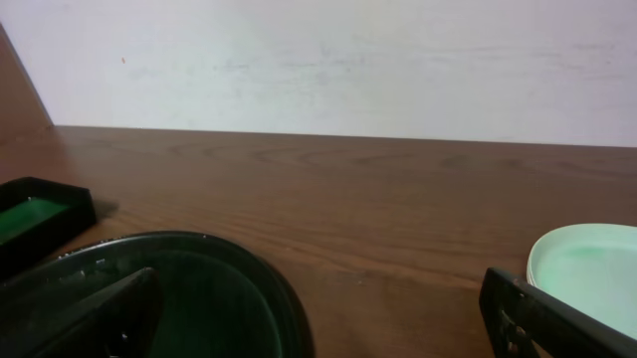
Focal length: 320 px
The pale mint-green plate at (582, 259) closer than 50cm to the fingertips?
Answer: Yes.
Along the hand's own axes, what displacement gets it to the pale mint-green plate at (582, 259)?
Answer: Right: 25.0cm, down: 12.4cm and forward: 17.2cm.
